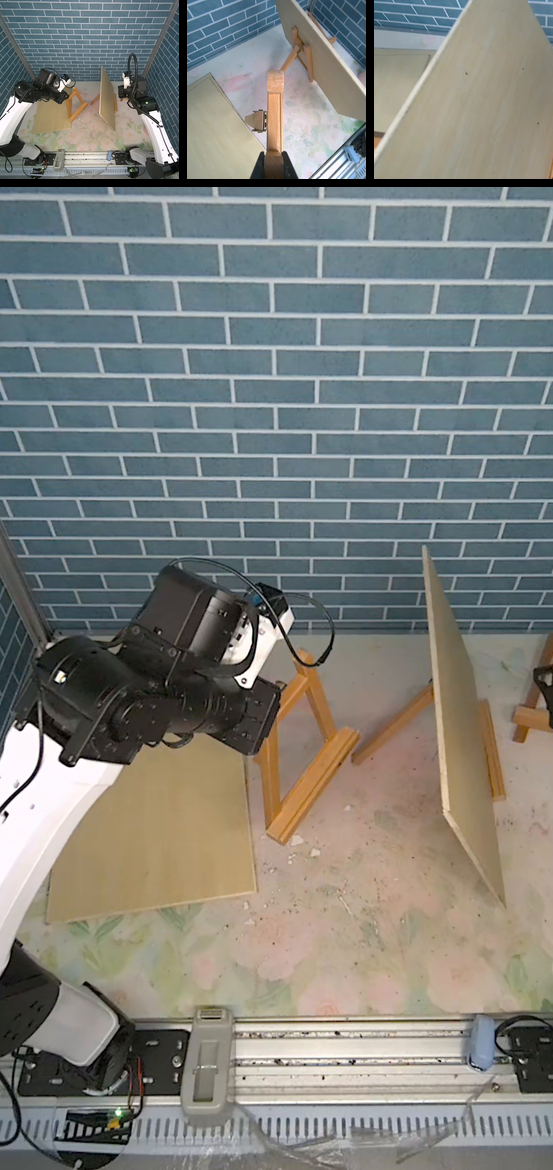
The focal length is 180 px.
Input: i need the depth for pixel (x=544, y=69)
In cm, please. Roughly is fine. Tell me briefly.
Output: 34cm from the camera.
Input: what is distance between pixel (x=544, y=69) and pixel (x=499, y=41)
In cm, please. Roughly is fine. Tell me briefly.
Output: Looks like 14cm.
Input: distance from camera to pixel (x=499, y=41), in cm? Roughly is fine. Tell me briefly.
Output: Depth: 25cm.
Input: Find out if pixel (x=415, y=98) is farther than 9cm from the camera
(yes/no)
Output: Yes.
